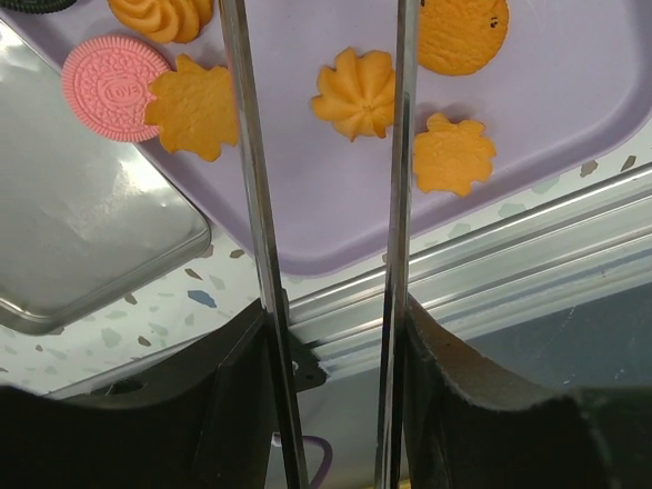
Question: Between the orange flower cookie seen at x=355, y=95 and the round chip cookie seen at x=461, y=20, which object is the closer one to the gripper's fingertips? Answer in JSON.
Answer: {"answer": "orange flower cookie"}

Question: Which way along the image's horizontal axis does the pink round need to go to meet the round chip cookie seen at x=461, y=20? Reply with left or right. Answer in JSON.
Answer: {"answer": "right"}

